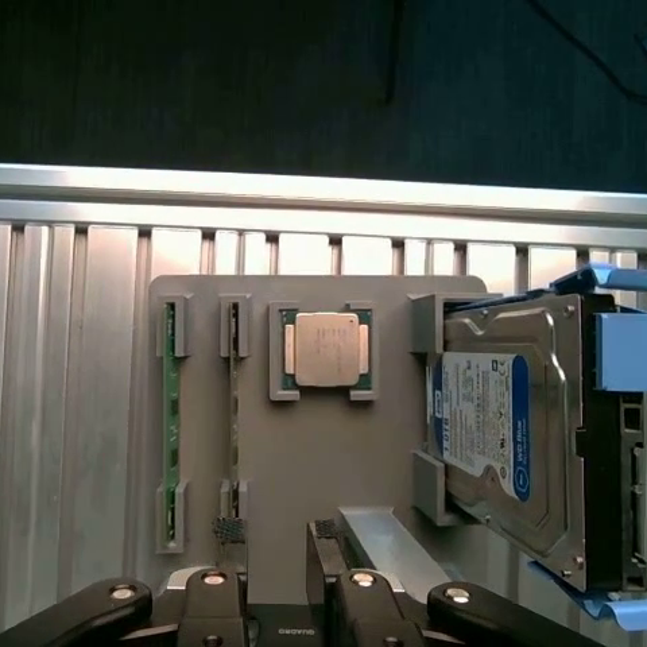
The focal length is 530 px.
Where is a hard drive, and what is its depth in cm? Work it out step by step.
Location: (539, 445)
Edges: (535, 295), (537, 560)
Span in the image = √((537 − 535)² + (560 − 295)²) = 265 px
Actual span ≈ 10.2 cm
Distance = focal length × actual span ÷ span in the image = 530 × 10.2 ÷ 265 = 20.4 cm
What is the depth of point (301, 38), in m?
1.204
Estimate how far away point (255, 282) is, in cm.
32.6
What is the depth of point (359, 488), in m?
0.322
